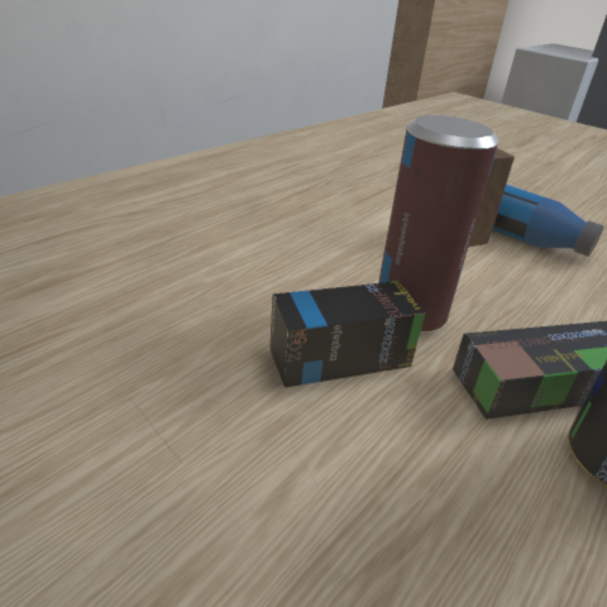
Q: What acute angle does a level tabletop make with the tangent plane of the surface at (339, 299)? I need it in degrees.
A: 0°
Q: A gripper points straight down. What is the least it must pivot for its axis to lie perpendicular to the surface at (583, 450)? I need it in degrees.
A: 90°
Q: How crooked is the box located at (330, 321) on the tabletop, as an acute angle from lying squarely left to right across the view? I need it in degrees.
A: 17°
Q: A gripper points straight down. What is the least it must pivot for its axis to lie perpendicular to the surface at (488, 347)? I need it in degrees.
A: 0°
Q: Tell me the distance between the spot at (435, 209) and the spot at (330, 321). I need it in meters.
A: 0.090 m
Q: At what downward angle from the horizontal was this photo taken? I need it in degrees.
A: 34°
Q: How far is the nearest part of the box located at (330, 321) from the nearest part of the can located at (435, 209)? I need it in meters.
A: 0.004 m
